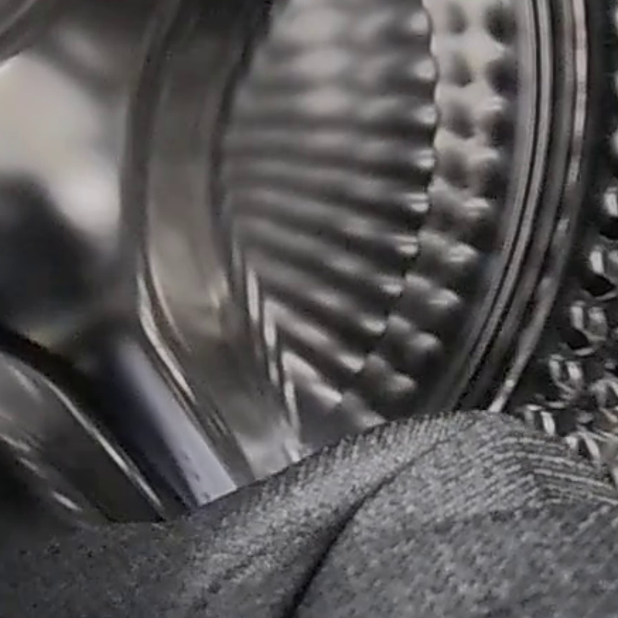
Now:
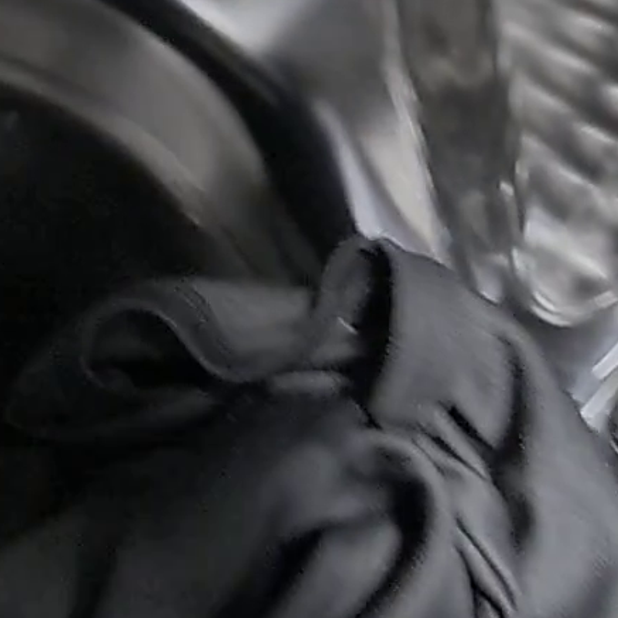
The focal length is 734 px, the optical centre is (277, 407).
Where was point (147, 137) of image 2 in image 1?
out of view
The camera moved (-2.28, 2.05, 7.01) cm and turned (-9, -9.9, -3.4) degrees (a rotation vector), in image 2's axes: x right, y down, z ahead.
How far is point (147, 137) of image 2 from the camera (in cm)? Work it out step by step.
Same point in image 1: out of view, so can't triangulate
Estimated depth ≈ 17.5 cm
